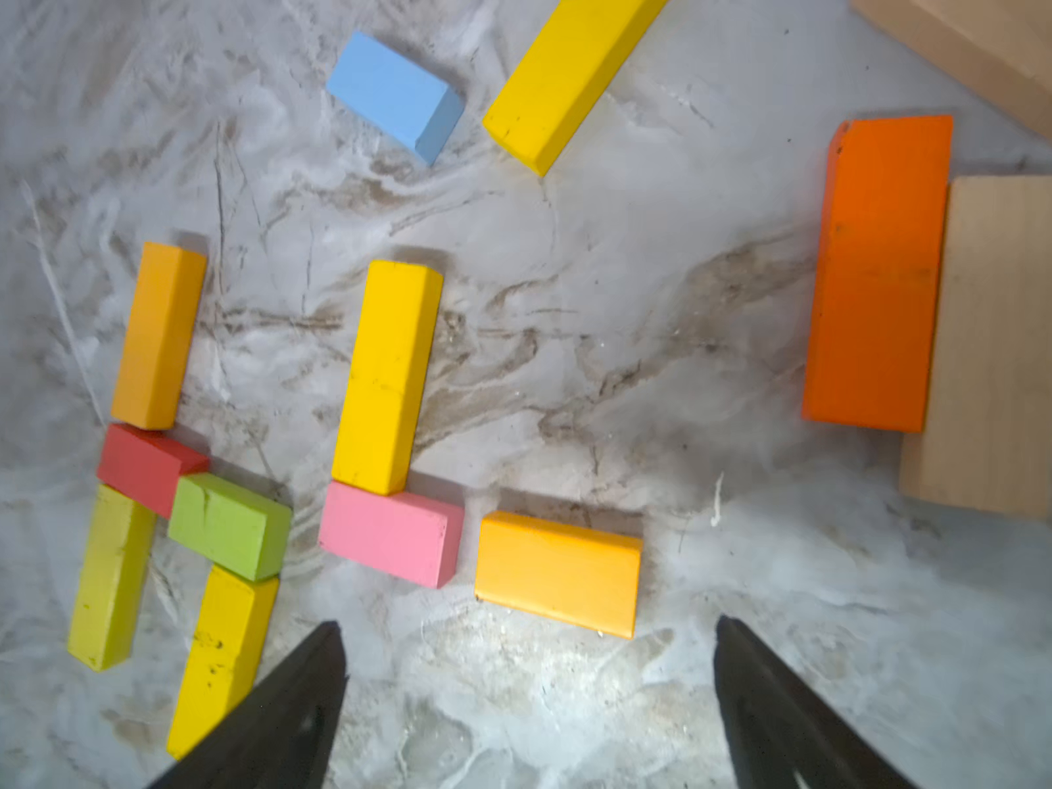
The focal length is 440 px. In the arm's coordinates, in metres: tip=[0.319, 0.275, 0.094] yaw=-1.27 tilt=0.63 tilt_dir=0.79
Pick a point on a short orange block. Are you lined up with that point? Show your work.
Short orange block: pixel (559, 573)
Spot straight below the gripper: (594, 563)
Offset right in the image ~ -0.012 m
Offset up in the image ~ -0.005 m
Image right, in the arm's axes = (cos(yaw), sin(yaw)) = (cos(-1.27), sin(-1.27)) = (0.296, -0.955)
Image up, in the arm's axes = (-sin(yaw), cos(yaw)) = (0.955, 0.296)
Move = offset right * image right + offset up * image up = -0.012 * (0.296, -0.955) + (-0.005) * (0.955, 0.296) = (-0.008, 0.010) m
New position = tip + move = (0.319, 0.275) + (-0.008, 0.010) = (0.311, 0.285) m
Length of the move = sqrt((-0.008)**2 + 0.010**2) = 0.013 m
Lined up (within 0.02 m)? 0.013 < 0.02, so yes
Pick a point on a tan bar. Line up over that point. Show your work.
Tan bar: pixel (997, 341)
Spot straight below the gripper: (594, 563)
Offset right in the image ~ 0.116 m
Offset up in the image ~ 0.067 m
Image right, in the arm's axes = (cos(yaw), sin(yaw)) = (cos(-1.27), sin(-1.27)) = (0.296, -0.955)
Image up, in the arm's axes = (-sin(yaw), cos(yaw)) = (0.955, 0.296)
Move = offset right * image right + offset up * image up = 0.116 * (0.296, -0.955) + 0.067 * (0.955, 0.296) = (0.098, -0.091) m
New position = tip + move = (0.319, 0.275) + (0.098, -0.091) = (0.417, 0.184) m
Length of the move = sqrt(0.098**2 + (-0.091)**2) = 0.134 m
Already lined up (within 0.02 m)? 0.134 >= 0.02, so no
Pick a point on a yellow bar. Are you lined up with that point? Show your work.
Yellow bar: pixel (385, 375)
Spot straight below the gripper: (594, 563)
Offset right in the image ~ -0.086 m
Offset up in the image ~ 0.064 m
Image right, in the arm's axes = (cos(yaw), sin(yaw)) = (cos(-1.27), sin(-1.27)) = (0.296, -0.955)
Image up, in the arm's axes = (-sin(yaw), cos(yaw)) = (0.955, 0.296)
Move = offset right * image right + offset up * image up = -0.086 * (0.296, -0.955) + 0.064 * (0.955, 0.296) = (0.036, 0.101) m
New position = tip + move = (0.319, 0.275) + (0.036, 0.101) = (0.355, 0.376) m
Length of the move = sqrt(0.036**2 + 0.101**2) = 0.107 m
Lined up (within 0.02 m)? 0.107 >= 0.02, so no
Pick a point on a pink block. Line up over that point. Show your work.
Pink block: pixel (390, 534)
Spot straight below the gripper: (594, 563)
Offset right in the image ~ -0.083 m
Offset up in the image ~ 0.004 m
Image right, in the arm's axes = (cos(yaw), sin(yaw)) = (cos(-1.27), sin(-1.27)) = (0.296, -0.955)
Image up, in the arm's axes = (-sin(yaw), cos(yaw)) = (0.955, 0.296)
Move = offset right * image right + offset up * image up = -0.083 * (0.296, -0.955) + 0.004 * (0.955, 0.296) = (-0.021, 0.080) m
New position = tip + move = (0.319, 0.275) + (-0.021, 0.080) = (0.298, 0.355) m
Length of the move = sqrt((-0.021)**2 + 0.080**2) = 0.083 m
Already lined up (within 0.02 m)? 0.083 >= 0.02, so no
